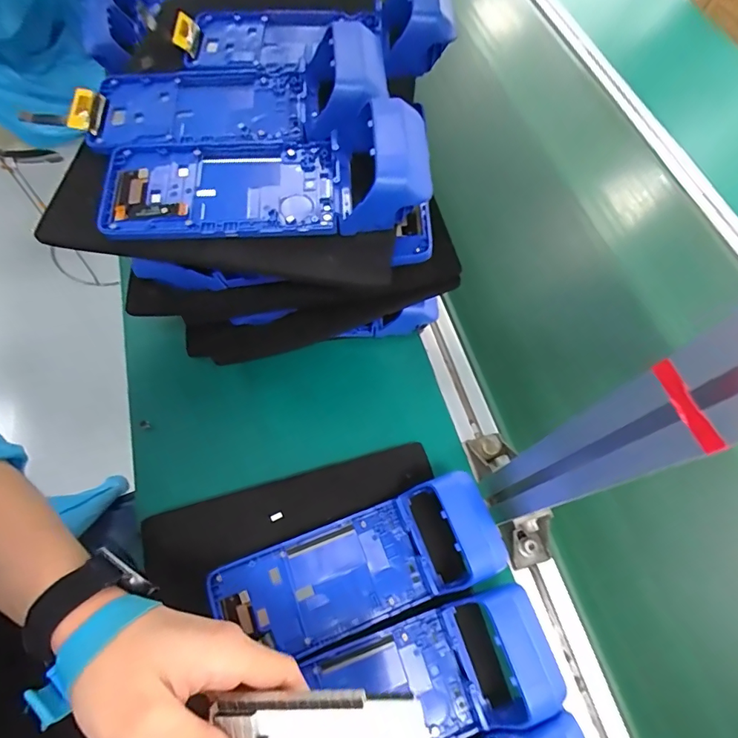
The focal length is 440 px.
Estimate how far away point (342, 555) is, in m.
0.33
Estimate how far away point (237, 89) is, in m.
0.32
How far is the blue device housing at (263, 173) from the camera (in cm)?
30.2
